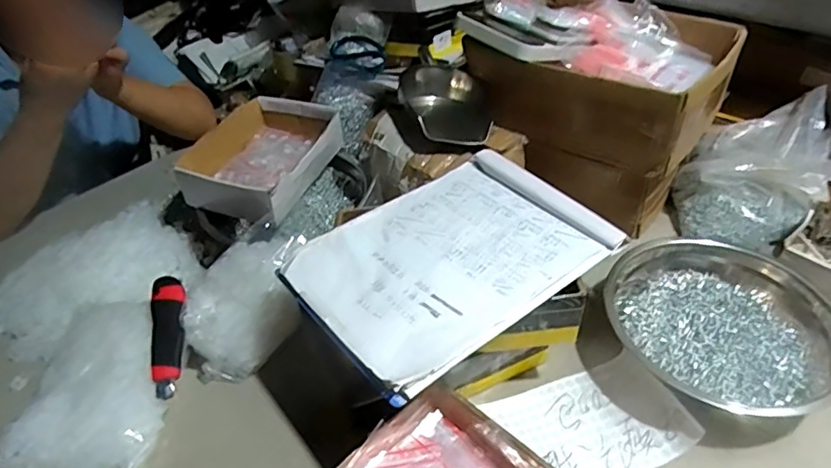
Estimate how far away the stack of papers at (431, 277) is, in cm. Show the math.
Opposite edges: (332, 339), (548, 184)
Physical span parallel to the image plane ≈ 27.9 cm
Span in the image = √((548 − 332)² + (339 − 184)²) = 266 px
Focal length ≈ 550 px
Distance = focal length × physical span / span in the image = 550 × 27.9 / 266 = 57.7 cm
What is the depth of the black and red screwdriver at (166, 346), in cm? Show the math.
Opposite edges: (167, 276), (167, 399)
Physical span parallel to the image plane ≈ 14.5 cm
Span in the image = 399 − 276 = 123 px
Distance = focal length × physical span / span in the image = 550 × 14.5 / 123 = 64.8 cm
